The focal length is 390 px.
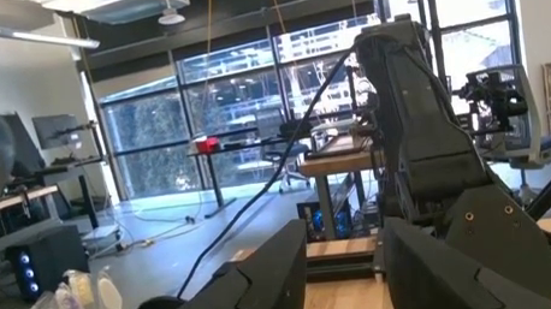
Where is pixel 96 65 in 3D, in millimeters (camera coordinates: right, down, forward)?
(-2266, -1138, 5224)

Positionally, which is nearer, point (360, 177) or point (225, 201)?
point (360, 177)

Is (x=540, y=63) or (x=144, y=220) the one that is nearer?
(x=540, y=63)

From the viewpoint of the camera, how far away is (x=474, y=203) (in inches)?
9.06

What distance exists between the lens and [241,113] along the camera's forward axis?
186.82 inches

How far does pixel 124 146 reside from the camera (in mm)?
5264

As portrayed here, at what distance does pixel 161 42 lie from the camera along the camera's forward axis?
16.123ft

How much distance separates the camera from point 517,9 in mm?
3602

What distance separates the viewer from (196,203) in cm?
483.4

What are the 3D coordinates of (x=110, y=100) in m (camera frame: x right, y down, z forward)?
(-2.109, -0.695, 5.237)

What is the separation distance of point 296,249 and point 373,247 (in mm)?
724

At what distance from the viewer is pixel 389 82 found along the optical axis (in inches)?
15.30

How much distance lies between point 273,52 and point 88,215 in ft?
8.92

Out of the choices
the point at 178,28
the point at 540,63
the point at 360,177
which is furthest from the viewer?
the point at 178,28

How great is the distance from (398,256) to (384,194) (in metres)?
0.54

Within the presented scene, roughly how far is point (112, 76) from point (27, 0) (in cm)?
116.3

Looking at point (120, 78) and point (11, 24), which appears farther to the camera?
point (120, 78)

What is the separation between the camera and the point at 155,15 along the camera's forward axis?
4.83 metres

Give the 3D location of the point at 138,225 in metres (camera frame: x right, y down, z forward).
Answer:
(-1.510, 0.795, 4.498)

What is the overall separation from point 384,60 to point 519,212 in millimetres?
223

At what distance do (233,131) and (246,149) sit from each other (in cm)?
38.3

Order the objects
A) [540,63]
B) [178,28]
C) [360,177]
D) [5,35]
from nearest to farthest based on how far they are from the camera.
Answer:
[360,177], [540,63], [5,35], [178,28]

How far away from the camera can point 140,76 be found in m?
5.07
